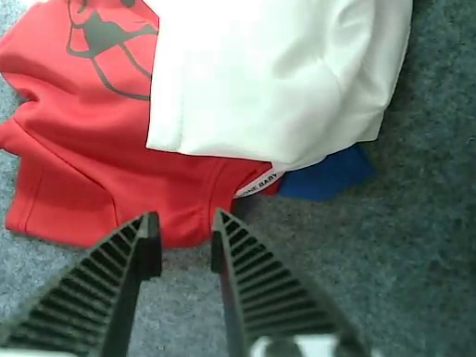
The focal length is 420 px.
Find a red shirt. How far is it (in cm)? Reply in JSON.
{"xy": [77, 56], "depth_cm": 25.1}
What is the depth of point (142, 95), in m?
0.226
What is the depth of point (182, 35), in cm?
21.7
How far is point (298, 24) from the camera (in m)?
0.193
